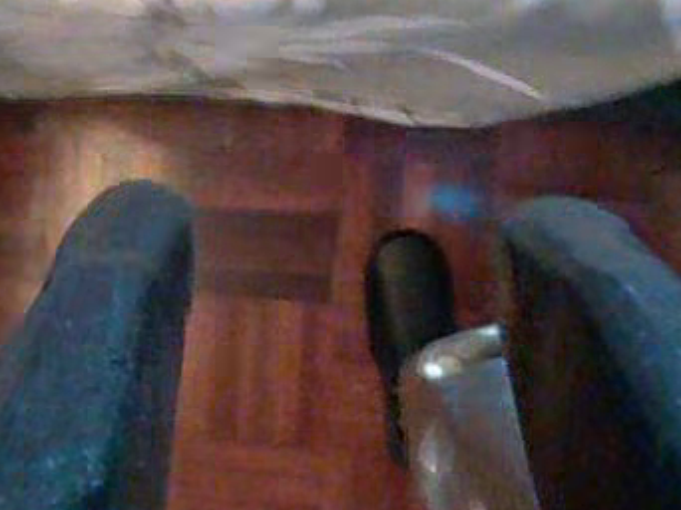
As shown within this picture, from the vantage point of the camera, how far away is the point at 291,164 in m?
0.656

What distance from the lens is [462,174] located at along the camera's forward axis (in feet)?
2.165

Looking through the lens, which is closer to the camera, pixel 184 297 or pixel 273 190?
pixel 184 297

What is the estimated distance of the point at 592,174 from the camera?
66.2cm

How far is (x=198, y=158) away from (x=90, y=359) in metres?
0.606

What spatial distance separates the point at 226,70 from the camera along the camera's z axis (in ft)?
0.966

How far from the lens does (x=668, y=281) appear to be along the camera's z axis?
7.8 cm

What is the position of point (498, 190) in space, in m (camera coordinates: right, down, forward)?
(0.128, -0.053, 0.662)

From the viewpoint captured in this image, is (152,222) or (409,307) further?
(409,307)

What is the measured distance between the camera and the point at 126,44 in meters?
0.269

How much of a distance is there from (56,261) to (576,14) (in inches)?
8.58

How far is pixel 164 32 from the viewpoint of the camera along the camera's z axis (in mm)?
263

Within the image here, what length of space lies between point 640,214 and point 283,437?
34.6 cm

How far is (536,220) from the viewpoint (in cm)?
9.6

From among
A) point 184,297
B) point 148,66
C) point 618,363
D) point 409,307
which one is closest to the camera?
point 618,363

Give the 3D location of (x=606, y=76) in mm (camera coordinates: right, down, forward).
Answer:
(94, -63, 286)

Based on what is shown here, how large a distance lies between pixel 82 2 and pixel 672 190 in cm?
54.3

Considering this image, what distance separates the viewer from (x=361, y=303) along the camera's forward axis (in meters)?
0.672

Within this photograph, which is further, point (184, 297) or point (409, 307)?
point (409, 307)

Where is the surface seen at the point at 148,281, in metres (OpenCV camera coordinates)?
(-0.018, 0.002, 0.073)

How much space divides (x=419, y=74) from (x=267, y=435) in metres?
0.456

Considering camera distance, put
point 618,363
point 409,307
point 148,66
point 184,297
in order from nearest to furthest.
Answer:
point 618,363 → point 184,297 → point 148,66 → point 409,307

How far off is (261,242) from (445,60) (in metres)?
0.405
